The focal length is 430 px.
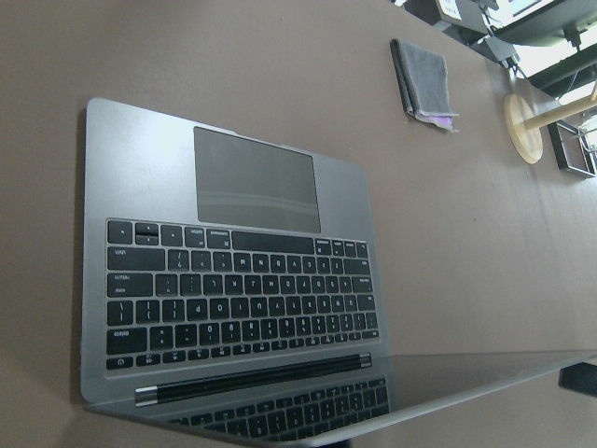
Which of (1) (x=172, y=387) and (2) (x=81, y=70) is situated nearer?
(1) (x=172, y=387)

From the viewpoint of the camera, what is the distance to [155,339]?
1.004ft

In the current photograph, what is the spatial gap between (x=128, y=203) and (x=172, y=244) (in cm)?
4.3

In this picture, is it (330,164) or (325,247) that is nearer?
(325,247)

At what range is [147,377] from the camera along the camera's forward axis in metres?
0.297

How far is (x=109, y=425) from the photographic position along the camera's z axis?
11.12 inches

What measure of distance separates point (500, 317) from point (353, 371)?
35.1 centimetres

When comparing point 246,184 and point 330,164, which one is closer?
point 246,184

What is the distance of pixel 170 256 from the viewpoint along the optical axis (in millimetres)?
328

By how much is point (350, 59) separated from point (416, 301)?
32.1 cm

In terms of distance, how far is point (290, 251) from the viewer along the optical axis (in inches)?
15.96

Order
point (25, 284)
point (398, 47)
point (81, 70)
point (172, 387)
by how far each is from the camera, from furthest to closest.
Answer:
point (398, 47) → point (81, 70) → point (172, 387) → point (25, 284)

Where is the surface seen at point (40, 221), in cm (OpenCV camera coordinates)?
(-17.1, -0.3, 28.6)

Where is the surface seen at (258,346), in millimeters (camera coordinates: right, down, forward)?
(-33, 99, 358)

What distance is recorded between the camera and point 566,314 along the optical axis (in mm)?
822

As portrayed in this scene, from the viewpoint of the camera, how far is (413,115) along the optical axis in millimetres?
626

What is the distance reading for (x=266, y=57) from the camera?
46.4cm

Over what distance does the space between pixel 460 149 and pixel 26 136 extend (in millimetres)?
611

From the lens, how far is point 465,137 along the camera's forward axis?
0.729 metres

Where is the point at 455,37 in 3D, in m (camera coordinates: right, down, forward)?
(0.337, -0.406, 0.933)

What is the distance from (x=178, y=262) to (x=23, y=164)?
122 mm

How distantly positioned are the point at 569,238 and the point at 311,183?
75.9 centimetres

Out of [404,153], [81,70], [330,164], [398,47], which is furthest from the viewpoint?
[398,47]
